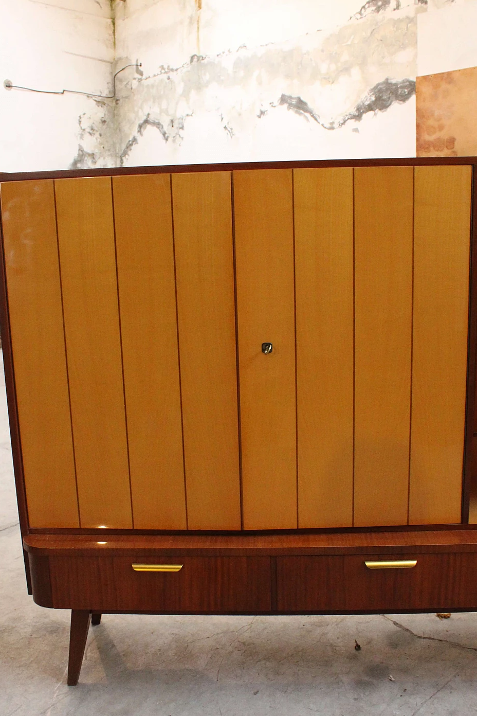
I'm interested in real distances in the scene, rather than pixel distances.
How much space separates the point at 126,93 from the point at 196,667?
8521mm

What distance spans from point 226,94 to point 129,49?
226 cm

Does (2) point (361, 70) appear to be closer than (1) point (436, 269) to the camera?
No

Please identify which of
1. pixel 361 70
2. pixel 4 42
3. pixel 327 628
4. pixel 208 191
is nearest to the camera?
pixel 208 191

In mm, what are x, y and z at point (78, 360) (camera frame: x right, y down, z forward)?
(-376, 8, 1585)

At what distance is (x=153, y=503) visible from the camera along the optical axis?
163cm

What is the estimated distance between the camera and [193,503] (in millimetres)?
1623

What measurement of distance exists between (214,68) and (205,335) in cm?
673

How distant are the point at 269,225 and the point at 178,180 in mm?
221

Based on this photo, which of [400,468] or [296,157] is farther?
[296,157]

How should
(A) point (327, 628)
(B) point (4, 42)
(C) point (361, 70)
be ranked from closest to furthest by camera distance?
(A) point (327, 628)
(C) point (361, 70)
(B) point (4, 42)

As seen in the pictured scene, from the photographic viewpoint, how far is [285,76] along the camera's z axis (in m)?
6.77

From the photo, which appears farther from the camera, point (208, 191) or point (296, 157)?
point (296, 157)

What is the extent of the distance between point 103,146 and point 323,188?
8352 millimetres

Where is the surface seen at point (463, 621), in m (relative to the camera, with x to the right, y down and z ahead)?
(0.67, 0.78, 1.99)

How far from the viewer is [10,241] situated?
1547mm

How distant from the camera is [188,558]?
5.26 feet

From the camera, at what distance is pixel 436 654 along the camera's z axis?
1.83m

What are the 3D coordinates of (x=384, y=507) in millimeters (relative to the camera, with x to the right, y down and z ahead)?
(352, 362, 1622)

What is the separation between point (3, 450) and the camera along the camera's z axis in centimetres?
369

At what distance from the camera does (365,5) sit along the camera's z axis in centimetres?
601

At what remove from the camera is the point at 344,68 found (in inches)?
246

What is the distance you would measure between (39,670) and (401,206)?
1.52 meters
